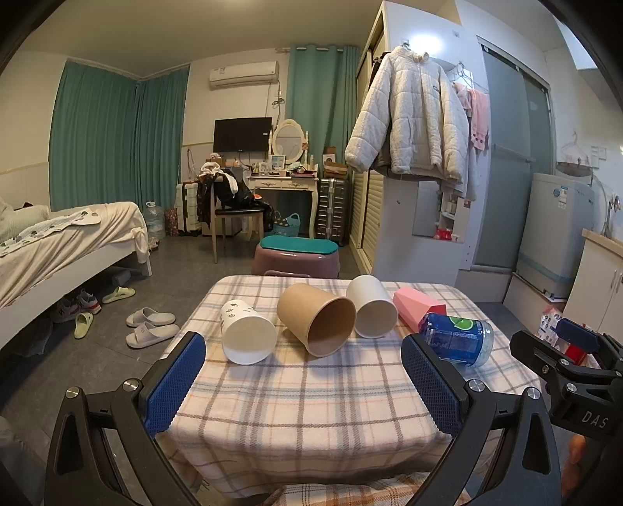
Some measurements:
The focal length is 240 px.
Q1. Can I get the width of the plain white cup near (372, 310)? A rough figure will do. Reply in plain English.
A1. The width across the plain white cup near (372, 310) works out to 2 inches.

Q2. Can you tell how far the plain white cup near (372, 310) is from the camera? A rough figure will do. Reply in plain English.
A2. The camera depth at the plain white cup near (372, 310) is 13 inches.

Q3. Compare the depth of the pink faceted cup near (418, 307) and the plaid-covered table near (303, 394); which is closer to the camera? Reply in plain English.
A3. Of the two, the pink faceted cup near (418, 307) and the plaid-covered table near (303, 394), the one nearest the camera is the plaid-covered table.

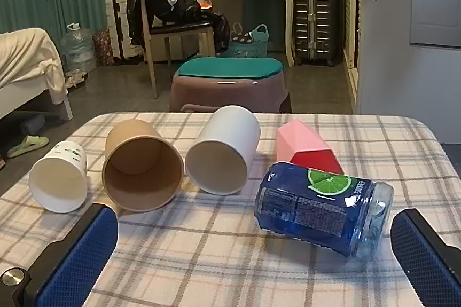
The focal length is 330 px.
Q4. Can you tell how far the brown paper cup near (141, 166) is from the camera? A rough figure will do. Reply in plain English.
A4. The camera depth at the brown paper cup near (141, 166) is 16 inches.

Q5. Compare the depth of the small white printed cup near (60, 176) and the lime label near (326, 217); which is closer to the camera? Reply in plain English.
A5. Of the two, the small white printed cup near (60, 176) and the lime label near (326, 217), the one nearest the camera is the lime label.

